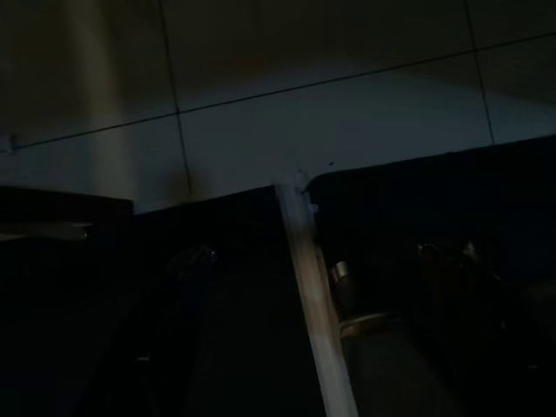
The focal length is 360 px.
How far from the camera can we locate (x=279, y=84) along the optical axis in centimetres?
70.1

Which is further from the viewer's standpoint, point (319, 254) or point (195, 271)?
point (319, 254)

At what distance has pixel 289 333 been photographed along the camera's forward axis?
0.682 m

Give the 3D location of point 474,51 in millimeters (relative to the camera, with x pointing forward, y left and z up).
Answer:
(677, -371, 298)

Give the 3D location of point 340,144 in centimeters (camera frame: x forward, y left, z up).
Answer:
(67.9, -11.3, 11.9)

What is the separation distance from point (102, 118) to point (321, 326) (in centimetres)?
61.6

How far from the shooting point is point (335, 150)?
0.680 meters

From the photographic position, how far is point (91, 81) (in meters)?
0.750

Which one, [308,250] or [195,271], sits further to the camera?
[308,250]

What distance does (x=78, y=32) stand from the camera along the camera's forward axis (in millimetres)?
762

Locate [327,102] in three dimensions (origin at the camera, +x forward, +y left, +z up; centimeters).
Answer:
(68.7, -8.9, 20.3)

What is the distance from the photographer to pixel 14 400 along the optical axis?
2.396 feet

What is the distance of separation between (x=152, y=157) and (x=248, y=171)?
204mm

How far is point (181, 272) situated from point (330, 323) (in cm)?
62.9

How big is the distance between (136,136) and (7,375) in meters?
0.568

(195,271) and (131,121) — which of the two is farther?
(131,121)

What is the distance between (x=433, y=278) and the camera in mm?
104

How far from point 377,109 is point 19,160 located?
0.758m

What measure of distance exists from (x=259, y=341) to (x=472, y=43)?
708mm

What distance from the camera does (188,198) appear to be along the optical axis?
2.331 ft

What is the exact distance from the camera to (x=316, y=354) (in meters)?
0.674
